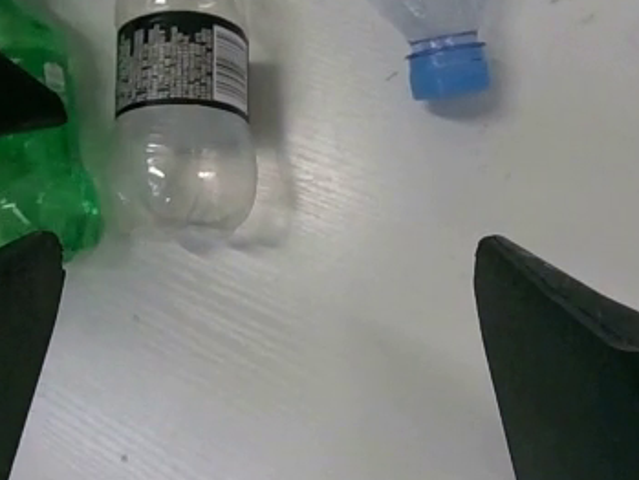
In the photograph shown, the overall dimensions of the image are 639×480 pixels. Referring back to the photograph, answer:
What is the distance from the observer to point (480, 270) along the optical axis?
5.85 inches

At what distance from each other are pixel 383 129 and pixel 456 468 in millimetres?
144

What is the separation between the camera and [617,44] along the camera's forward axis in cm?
29.9

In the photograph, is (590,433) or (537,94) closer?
(590,433)

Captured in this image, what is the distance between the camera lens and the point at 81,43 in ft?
1.141

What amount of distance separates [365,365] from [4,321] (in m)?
0.209

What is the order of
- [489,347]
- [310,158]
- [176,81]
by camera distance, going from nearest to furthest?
[489,347] → [176,81] → [310,158]

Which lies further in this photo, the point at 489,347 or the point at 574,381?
the point at 489,347

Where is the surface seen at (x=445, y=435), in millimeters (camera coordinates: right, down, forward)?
(51, 79, 307)

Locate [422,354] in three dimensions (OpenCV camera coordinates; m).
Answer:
(0.043, 0.047, 0.310)

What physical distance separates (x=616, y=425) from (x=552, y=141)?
9.16 inches

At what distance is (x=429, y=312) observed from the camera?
12.20 inches

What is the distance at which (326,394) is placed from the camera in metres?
0.317

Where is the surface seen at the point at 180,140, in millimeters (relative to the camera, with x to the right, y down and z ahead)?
(-54, -39, 274)

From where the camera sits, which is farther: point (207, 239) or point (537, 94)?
point (207, 239)

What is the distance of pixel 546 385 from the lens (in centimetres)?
11.1

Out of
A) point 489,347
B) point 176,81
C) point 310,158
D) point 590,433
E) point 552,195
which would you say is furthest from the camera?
point 310,158

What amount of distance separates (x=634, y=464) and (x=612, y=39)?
258 mm

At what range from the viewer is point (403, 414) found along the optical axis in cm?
31.0

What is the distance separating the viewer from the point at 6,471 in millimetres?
127

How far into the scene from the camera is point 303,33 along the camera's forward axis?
0.326 m

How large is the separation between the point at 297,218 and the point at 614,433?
0.241m

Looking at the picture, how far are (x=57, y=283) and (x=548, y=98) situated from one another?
0.227 m
